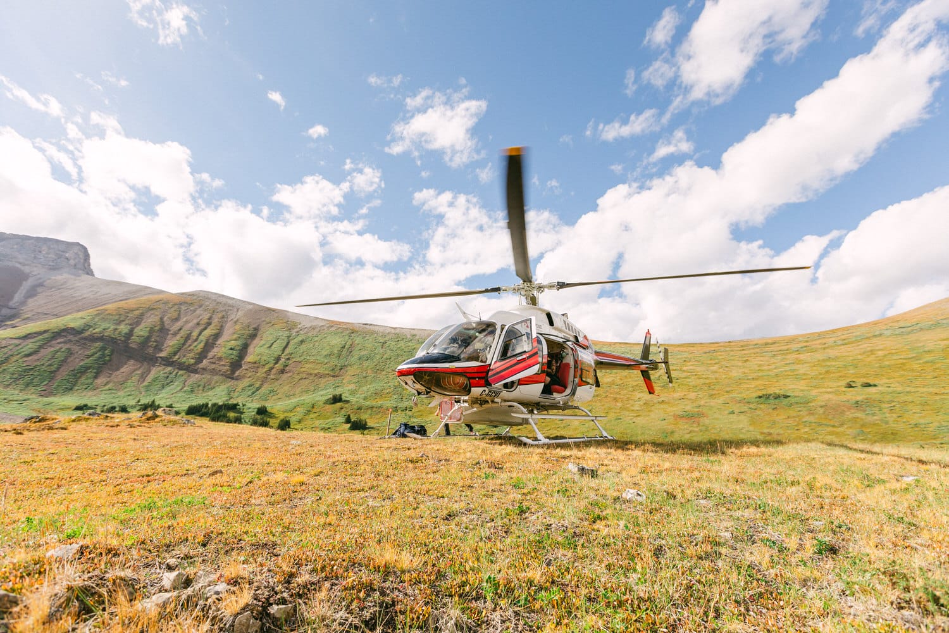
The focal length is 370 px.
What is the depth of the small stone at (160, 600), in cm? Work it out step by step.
Edge pixels: (141, 606), (175, 594)
True span ≈ 26.0 cm
Span in pixels = √((175 - 141)² + (606 - 594)²) = 36 px
Distance = focal length · true span / span in pixels = 370 · 26.0 / 36 = 267.2 cm
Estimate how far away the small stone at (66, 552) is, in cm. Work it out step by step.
Edge pixels: (46, 554), (80, 550)
True span ≈ 29.6 cm
Span in pixels = √((80 - 46)² + (554 - 550)²) = 34 px
Distance = focal length · true span / span in pixels = 370 · 29.6 / 34 = 322.1 cm
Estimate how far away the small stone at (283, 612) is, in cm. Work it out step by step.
Edge pixels: (268, 612), (295, 610)
True span ≈ 21.2 cm
Span in pixels = √((295 - 268)² + (612 - 610)²) = 27 px
Distance = focal length · true span / span in pixels = 370 · 21.2 / 27 = 290.5 cm
